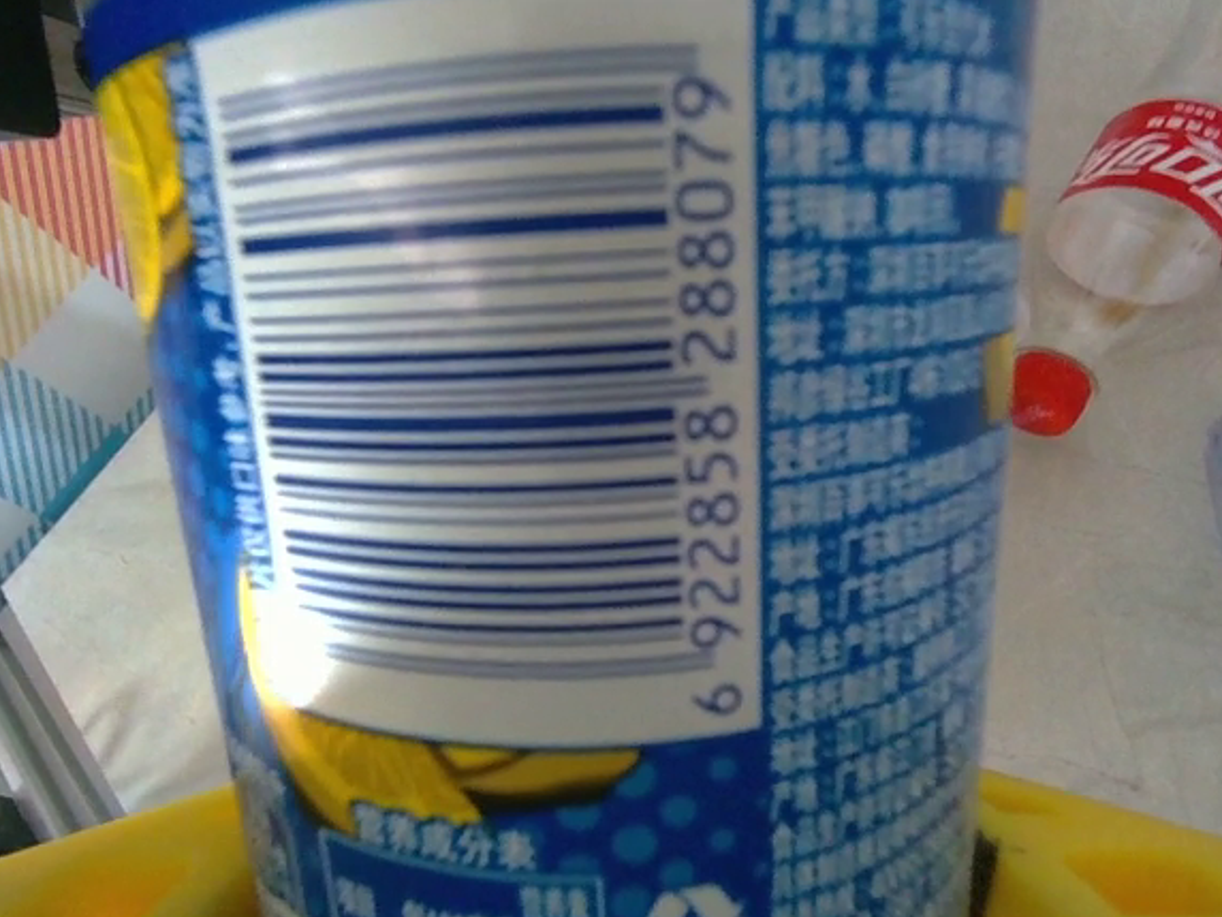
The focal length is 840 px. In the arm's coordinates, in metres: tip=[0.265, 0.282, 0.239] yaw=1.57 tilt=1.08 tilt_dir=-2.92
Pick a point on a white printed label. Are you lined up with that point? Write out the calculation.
White printed label: pixel (488, 204)
Spot straight below the gripper: (623, 806)
Offset right in the image ≈ 0.019 m (measured parallel to the ground, though from here the point appears left of the landing spot)
Offset up in the image ≈ 0.016 m
Image right, in the arm's axes = (cos(yaw), sin(yaw)) = (cos(1.57), sin(1.57)) = (0.001, 1.000)
Image up, in the arm's axes = (-sin(yaw), cos(yaw)) = (-1.000, 0.001)
Move = offset right × image right + offset up × image up = 0.019 × (0.001, 1.000) + 0.016 × (-1.000, 0.001) = (-0.016, 0.019) m
Target = tip + move = (0.265, 0.282) + (-0.016, 0.019) = (0.249, 0.301) m
Length of the move = √((-0.016)² + 0.019²) = 0.025 m
Lined up (within 0.02 m)? 0.025 ≥ 0.02, so no
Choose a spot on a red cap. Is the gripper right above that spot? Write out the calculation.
Red cap: pixel (1054, 385)
Spot straight below the gripper: (623, 806)
Offset right in the image ≈ 0.092 m
Offset up in the image ≈ 0.169 m
Image right, in the arm's axes = (cos(yaw), sin(yaw)) = (cos(1.57), sin(1.57)) = (0.001, 1.000)
Image up, in the arm's axes = (-sin(yaw), cos(yaw)) = (-1.000, 0.001)
Move = offset right × image right + offset up × image up = 0.092 × (0.001, 1.000) + 0.169 × (-1.000, 0.001) = (-0.169, 0.092) m
Target = tip + move = (0.265, 0.282) + (-0.169, 0.092) = (0.096, 0.374) m
Length of the move = √((-0.169)² + 0.092²) = 0.192 m
Lined up (within 0.02 m)? 0.192 ≥ 0.02, so no
